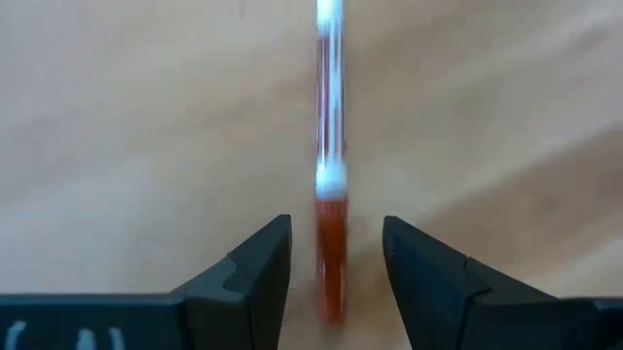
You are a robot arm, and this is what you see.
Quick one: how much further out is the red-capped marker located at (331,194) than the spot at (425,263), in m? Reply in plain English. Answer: Estimated 0.041 meters.
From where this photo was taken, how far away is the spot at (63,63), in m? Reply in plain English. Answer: 0.108 meters, roughly.
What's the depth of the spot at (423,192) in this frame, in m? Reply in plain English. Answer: Roughly 0.123 meters from the viewpoint.
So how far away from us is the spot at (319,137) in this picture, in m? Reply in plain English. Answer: Estimated at 0.118 meters.
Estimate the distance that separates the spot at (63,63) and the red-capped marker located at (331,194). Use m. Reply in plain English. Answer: The distance is about 0.104 meters.
